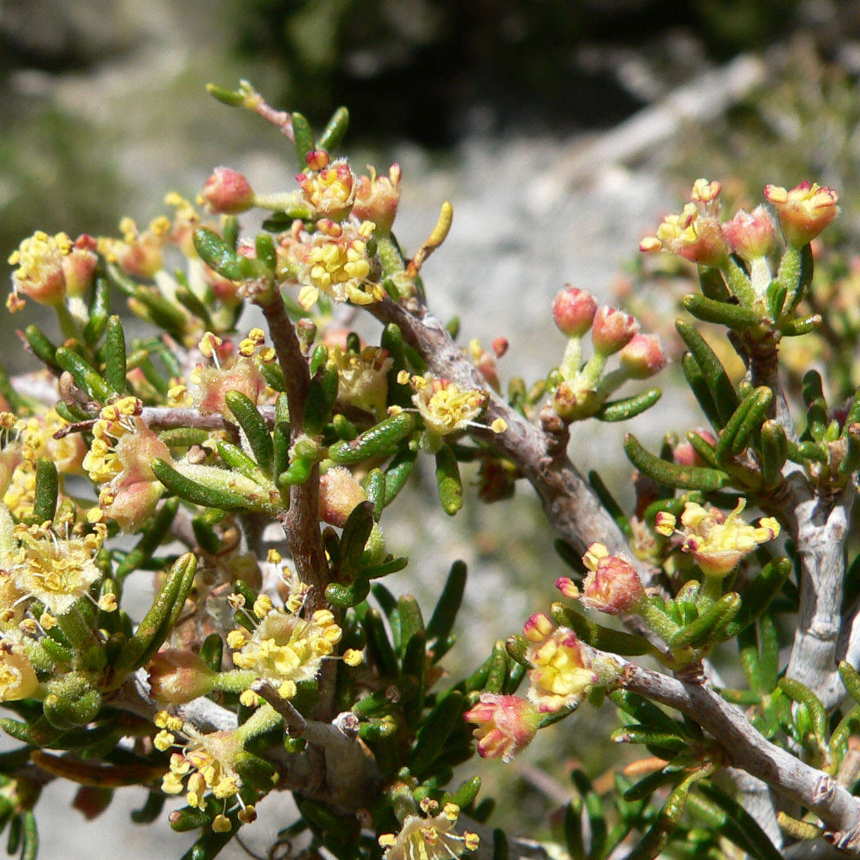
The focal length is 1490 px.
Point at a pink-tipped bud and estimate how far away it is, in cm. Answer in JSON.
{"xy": [803, 210], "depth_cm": 10.4}
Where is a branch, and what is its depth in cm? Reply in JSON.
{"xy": [305, 490], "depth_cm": 9.2}
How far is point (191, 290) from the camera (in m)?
0.126
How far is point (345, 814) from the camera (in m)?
0.110
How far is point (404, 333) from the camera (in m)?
0.107
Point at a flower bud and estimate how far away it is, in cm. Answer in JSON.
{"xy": [53, 267], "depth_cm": 11.3}
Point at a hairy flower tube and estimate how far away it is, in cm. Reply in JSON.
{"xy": [717, 535], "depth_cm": 9.7}
